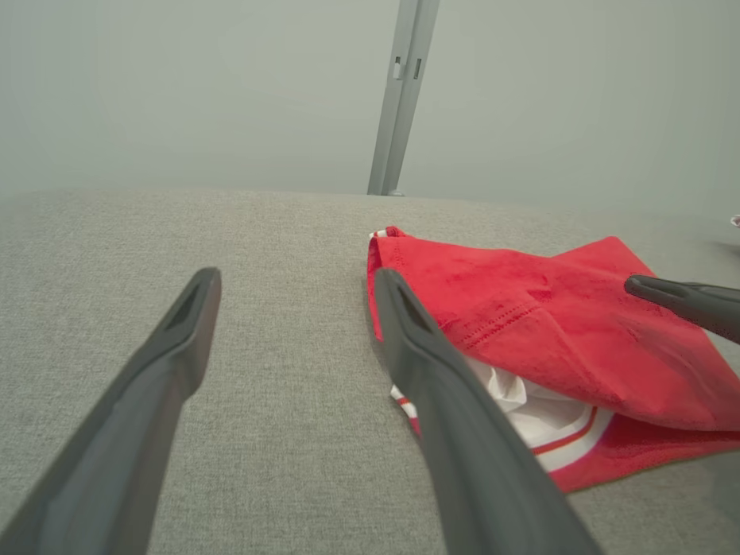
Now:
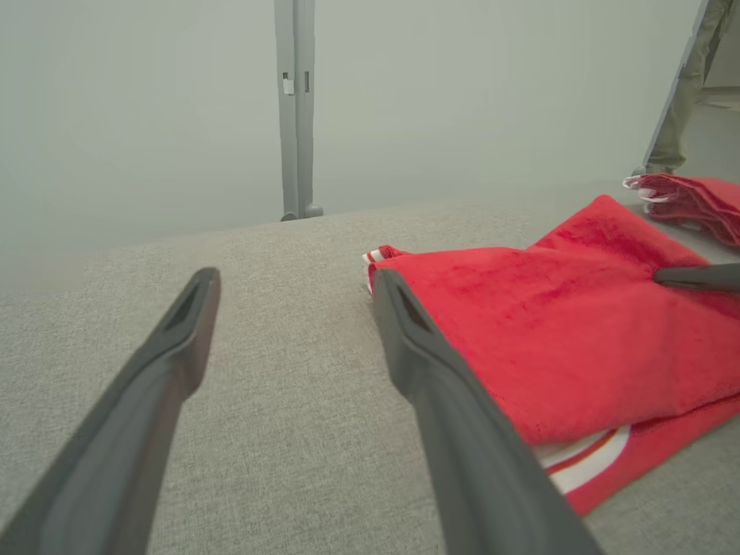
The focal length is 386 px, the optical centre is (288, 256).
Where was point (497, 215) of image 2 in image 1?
[589, 225]
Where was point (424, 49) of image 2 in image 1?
[545, 52]
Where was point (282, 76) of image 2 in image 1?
[394, 60]
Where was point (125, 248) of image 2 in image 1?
[230, 189]
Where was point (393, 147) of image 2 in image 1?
[491, 147]
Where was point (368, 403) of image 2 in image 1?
hidden
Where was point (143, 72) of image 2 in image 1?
[266, 36]
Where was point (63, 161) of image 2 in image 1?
[179, 107]
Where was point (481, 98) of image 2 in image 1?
[596, 112]
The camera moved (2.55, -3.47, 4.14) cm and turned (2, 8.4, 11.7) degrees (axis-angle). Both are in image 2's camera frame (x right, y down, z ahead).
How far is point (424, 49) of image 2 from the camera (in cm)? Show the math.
Same point in image 1: (545, 52)
Lens distortion: small
Without the rotation = (545, 52) rotated by (-2, -8.4, -11.7) degrees = (427, 45)
Shift in y = 45 − 49 = -4 px, too small to triangulate
Estimated depth ≈ 74.5 cm
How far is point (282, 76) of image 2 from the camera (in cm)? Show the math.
Same point in image 1: (394, 60)
Lens distortion: small
Without the rotation = (394, 60) rotated by (-2, -8.4, -11.7) degrees = (296, 69)
Shift in x = 296 − 282 = 14 px
Pixels from centre = 296 − 288 = 8 px
Depth = (focal length × move right − pixels from centre × move ahead) / shift = (386 × 2.55 − 8 × 4.14) / 14 = (984.3 − 33.12) / 14 = 951.18 / 14 = 67.9 cm
